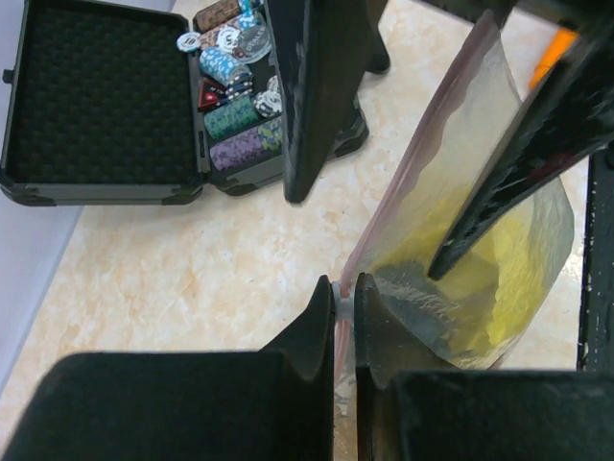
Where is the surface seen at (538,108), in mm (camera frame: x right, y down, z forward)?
(46, -25, 78)

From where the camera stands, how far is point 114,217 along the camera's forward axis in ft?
2.163

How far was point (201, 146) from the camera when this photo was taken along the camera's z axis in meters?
0.560

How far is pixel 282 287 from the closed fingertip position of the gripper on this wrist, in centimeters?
35.8

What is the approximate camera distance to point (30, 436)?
0.108 feet

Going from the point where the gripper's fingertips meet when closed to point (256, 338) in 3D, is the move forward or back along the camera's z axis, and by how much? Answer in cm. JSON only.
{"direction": "forward", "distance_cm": 34.3}

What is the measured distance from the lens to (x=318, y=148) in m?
0.137

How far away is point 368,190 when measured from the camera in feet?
1.643

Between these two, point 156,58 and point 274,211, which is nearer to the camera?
point 274,211

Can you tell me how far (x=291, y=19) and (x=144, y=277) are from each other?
552 mm

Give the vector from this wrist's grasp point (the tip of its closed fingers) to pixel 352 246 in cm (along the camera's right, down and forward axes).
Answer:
(3.9, -0.1, 33.5)

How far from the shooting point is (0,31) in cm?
60.6

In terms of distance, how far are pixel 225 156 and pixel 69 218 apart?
332 millimetres

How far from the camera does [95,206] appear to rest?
26.87 inches

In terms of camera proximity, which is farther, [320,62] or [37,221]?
[37,221]

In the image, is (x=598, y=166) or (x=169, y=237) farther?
(x=169, y=237)

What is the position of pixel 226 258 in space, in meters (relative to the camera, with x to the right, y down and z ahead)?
(-0.102, 0.037, 0.549)

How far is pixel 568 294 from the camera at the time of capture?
375 millimetres

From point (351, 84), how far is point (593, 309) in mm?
359

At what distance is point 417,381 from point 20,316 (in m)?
0.772

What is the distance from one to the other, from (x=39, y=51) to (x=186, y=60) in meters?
0.184

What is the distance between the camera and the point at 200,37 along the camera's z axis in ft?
2.044

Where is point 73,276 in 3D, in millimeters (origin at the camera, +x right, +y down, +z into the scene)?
(-344, 68, 649)

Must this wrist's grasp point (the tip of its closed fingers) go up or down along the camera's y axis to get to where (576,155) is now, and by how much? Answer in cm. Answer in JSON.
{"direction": "up", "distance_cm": 3.6}

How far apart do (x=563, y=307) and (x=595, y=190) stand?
12.7 centimetres

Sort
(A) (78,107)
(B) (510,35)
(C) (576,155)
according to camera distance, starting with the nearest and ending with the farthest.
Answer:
(C) (576,155) → (B) (510,35) → (A) (78,107)

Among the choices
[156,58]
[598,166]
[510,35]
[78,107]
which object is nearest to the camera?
[598,166]
